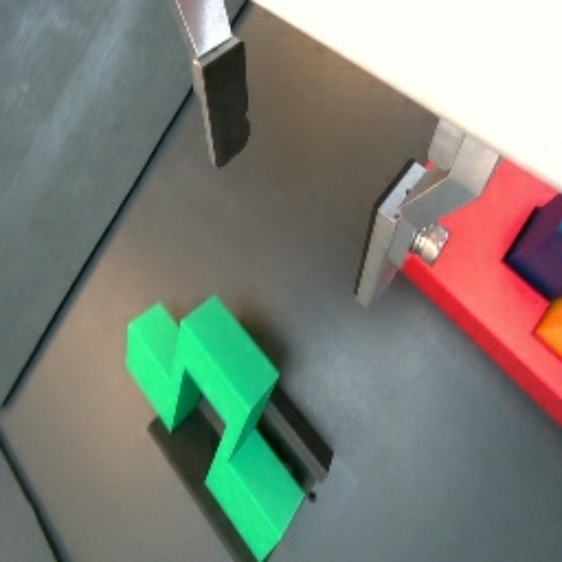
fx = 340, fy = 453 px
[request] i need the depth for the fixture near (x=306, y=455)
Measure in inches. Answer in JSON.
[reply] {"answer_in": 9.1}
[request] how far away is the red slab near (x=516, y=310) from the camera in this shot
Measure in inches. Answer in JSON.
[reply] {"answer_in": 8.1}
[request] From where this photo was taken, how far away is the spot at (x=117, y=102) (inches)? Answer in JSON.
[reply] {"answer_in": 12.4}
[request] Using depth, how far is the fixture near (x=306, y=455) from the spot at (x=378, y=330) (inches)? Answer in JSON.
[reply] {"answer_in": 3.8}
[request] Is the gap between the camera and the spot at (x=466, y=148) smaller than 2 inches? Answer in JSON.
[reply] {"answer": false}
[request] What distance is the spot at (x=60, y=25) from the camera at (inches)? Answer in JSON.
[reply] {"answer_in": 11.3}
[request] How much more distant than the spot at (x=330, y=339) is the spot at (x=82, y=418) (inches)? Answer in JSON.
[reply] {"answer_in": 2.0}
